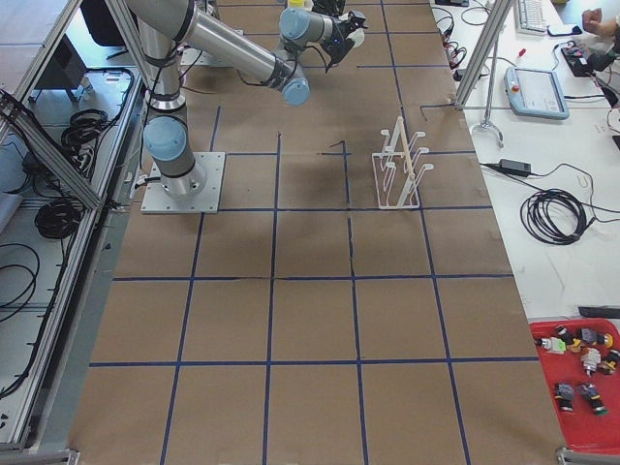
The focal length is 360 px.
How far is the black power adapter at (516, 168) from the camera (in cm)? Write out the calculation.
True span ≈ 11.3 cm
Edge pixels: (500, 165), (531, 170)
Apparent span = √((531 − 500)² + (170 − 165)²) = 31 px
Depth = focal length × true span ÷ apparent span = 360 × 11.3 ÷ 31 = 131.2 cm
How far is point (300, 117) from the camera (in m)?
1.39
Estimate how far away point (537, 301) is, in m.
1.09
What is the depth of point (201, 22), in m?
0.78
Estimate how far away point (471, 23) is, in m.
1.81
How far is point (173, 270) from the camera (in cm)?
107.8
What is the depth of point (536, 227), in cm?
122.2
